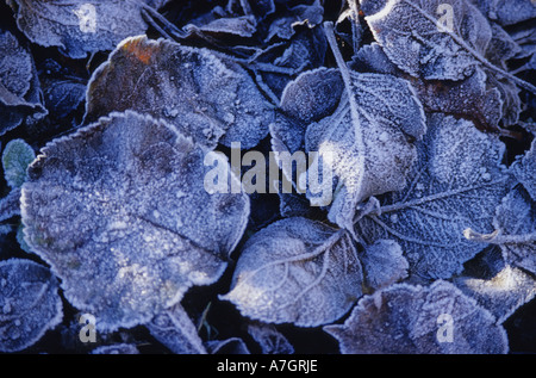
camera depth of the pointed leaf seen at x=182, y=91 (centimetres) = 20.7
